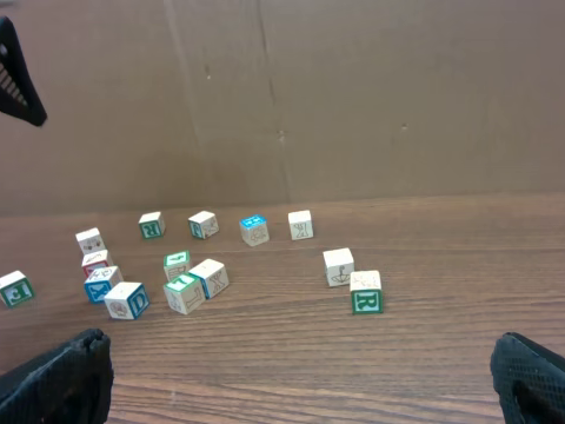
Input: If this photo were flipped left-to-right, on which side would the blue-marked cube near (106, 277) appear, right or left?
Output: Right.
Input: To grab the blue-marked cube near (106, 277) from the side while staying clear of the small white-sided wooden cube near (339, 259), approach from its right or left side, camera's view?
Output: Left.
